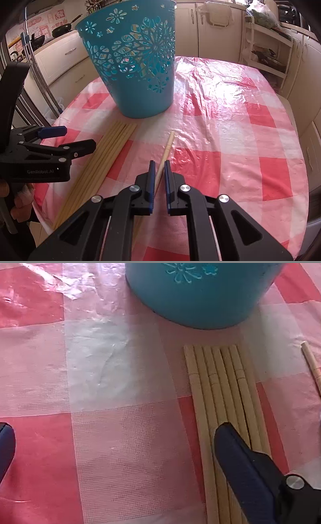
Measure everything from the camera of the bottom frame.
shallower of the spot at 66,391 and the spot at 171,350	The spot at 66,391.
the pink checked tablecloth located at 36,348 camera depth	135 mm.
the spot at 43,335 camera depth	139 mm.
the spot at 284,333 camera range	172 mm.
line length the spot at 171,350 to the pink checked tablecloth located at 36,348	76 mm.
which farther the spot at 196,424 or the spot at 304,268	The spot at 304,268.
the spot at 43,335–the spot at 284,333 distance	159 mm.
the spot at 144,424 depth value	131 mm.
